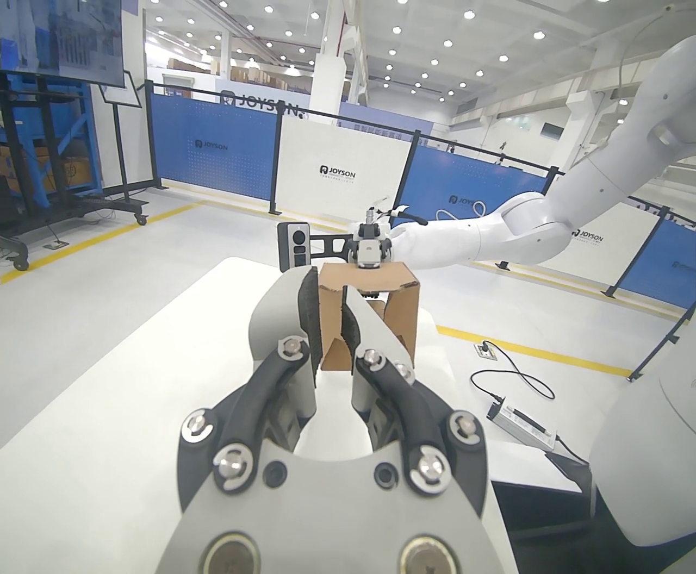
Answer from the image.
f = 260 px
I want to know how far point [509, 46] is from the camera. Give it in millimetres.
3853

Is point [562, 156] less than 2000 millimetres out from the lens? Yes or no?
No.

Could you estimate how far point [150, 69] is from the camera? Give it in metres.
2.790

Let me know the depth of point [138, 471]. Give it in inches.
10.7

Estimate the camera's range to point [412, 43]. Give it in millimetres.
4419

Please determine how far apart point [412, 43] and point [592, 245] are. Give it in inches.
178.2

